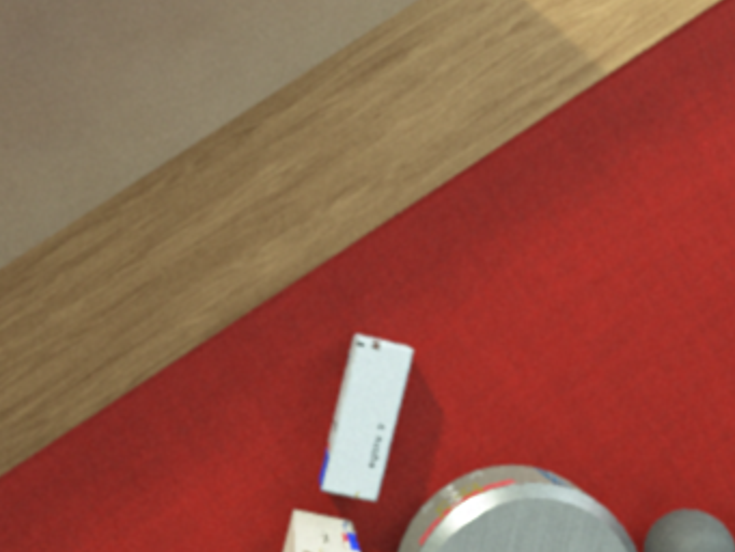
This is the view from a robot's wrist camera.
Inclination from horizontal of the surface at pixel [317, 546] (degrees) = 90
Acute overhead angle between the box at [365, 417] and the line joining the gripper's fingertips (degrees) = 77
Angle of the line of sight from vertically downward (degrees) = 6
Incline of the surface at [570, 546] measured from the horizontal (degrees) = 0
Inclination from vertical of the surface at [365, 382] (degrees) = 90
